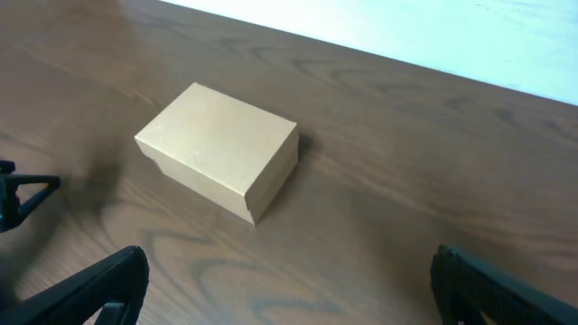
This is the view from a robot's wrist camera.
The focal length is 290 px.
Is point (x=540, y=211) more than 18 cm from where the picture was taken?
yes
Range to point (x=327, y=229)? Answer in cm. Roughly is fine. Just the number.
43
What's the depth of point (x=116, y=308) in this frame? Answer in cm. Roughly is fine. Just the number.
8
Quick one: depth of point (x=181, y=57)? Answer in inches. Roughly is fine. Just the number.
27
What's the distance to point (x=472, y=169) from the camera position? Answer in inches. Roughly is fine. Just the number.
19
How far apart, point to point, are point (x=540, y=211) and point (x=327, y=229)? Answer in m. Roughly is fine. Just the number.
0.32
